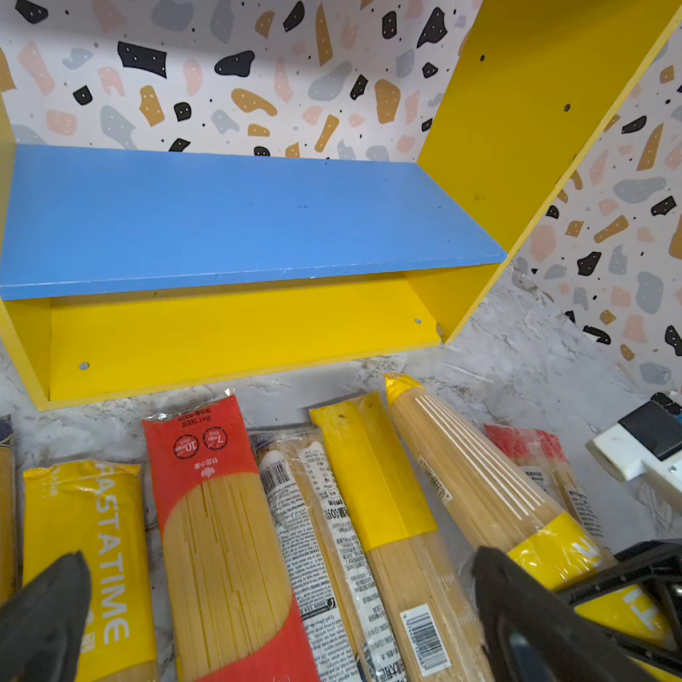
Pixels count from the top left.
A list of the two items meant to run from left to right was accidentally written right to left. Which item heads that mistaken list, the PASTATIME packet at (93, 532) or the red packet at (218, 532)? The red packet
Which way should the red packet at (218, 532) slide to reach the nearer side edge of the photo, right or left? Left
